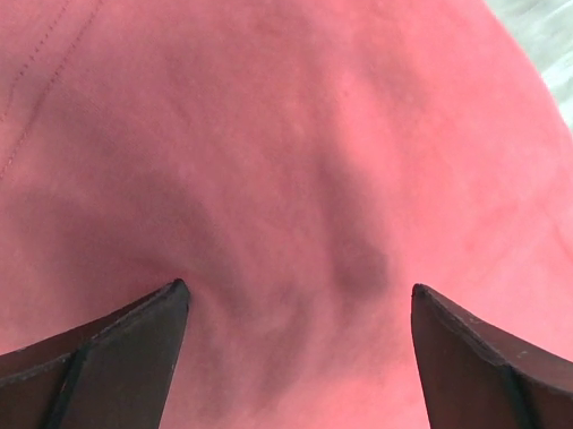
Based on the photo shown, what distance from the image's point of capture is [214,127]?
140 millimetres

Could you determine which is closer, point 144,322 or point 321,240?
point 144,322

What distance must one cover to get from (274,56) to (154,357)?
9.6 cm

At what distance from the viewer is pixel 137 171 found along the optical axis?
13.5cm

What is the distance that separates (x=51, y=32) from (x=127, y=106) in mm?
25

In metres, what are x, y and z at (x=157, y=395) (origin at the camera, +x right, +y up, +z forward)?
(-0.036, -0.051, 0.125)

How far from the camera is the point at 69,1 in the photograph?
0.393 feet

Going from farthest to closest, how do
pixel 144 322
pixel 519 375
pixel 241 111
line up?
pixel 241 111
pixel 144 322
pixel 519 375

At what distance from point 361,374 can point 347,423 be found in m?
0.026

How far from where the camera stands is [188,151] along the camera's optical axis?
5.45 inches

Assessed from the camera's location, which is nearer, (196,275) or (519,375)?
(519,375)

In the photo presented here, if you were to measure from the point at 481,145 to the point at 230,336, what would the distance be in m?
0.125

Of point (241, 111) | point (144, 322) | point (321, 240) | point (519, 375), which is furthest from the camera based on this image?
point (321, 240)

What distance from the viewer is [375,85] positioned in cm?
15.5

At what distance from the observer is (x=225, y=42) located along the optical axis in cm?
13.5

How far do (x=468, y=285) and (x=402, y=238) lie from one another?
4.8cm

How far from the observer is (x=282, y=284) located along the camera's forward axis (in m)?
0.161

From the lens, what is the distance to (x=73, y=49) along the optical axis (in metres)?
0.122

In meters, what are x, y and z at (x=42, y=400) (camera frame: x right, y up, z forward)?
(-0.040, -0.031, 0.073)

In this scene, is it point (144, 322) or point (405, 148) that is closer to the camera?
point (144, 322)

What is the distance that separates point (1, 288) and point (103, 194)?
38 millimetres

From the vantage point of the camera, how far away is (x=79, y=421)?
3.32 inches

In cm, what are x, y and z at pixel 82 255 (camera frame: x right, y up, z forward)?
(-6.1, -1.2, 13.5)
